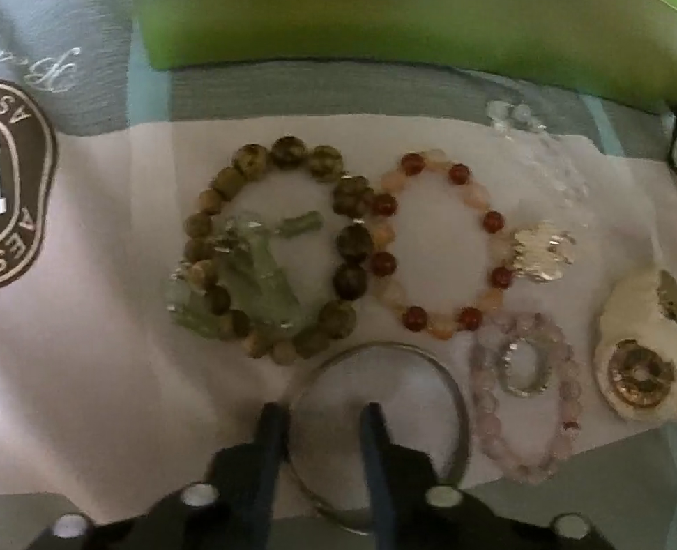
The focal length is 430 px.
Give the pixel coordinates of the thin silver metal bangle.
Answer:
[448,394]

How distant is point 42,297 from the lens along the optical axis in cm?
11.1

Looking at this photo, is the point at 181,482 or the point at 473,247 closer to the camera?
the point at 181,482

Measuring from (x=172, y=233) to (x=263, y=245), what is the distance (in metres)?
0.029

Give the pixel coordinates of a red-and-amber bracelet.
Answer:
[438, 241]

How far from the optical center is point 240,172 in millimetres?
128

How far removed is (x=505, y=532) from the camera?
60 millimetres

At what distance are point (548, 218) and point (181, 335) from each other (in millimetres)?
137

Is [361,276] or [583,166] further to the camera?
[583,166]

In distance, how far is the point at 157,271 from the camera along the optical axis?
120mm

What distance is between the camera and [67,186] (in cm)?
11.9

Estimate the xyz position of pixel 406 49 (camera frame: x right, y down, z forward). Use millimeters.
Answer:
(26, -84, 143)

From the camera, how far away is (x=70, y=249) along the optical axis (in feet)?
0.380

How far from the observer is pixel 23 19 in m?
0.128

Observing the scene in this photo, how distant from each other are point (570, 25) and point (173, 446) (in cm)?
19.8

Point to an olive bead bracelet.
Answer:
(277, 255)

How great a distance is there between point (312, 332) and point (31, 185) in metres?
0.108

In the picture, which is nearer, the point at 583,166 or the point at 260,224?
the point at 260,224

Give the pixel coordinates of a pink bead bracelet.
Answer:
(525,394)

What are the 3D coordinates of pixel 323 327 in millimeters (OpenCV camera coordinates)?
(-4, 15, 125)

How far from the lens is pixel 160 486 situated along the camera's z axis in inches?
4.20
